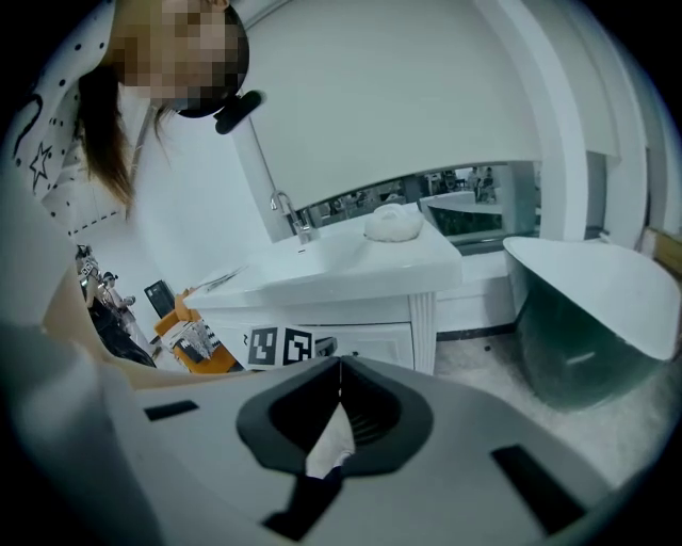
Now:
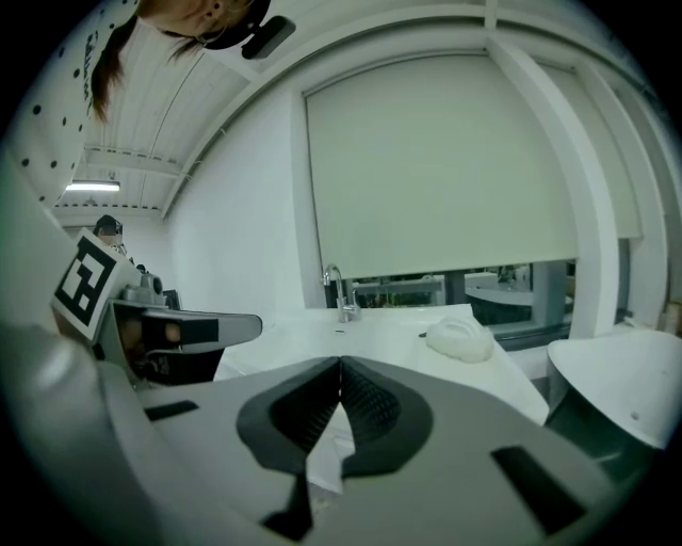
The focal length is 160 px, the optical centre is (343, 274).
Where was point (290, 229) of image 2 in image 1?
[240, 175]
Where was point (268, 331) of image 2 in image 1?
[243, 271]
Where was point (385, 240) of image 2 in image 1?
[332, 160]
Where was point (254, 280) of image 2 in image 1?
[224, 235]
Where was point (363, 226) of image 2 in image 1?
[309, 152]
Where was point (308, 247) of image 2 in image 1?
[262, 187]
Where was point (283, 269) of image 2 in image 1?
[245, 213]
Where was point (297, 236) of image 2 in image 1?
[248, 178]
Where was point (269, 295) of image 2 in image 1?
[240, 243]
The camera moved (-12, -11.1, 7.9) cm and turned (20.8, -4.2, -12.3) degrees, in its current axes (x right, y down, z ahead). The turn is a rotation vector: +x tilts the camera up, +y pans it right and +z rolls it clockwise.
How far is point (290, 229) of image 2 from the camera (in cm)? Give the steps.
Match in image 1: (240, 175)
Lens distortion: too large to triangulate
Depth by eye ≈ 83.0 cm
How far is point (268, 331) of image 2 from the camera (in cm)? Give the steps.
Match in image 1: (243, 271)
Lens distortion: too large to triangulate
Depth by eye ≈ 69.9 cm
